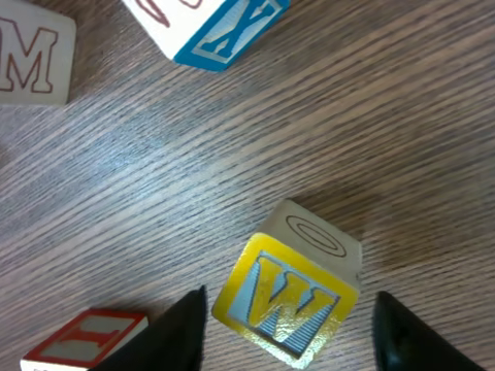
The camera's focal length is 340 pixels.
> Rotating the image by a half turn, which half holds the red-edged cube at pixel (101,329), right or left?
Right.
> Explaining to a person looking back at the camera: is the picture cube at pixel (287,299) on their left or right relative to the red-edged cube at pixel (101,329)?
Left.
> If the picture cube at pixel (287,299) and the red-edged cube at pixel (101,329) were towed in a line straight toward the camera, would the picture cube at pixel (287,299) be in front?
Yes.
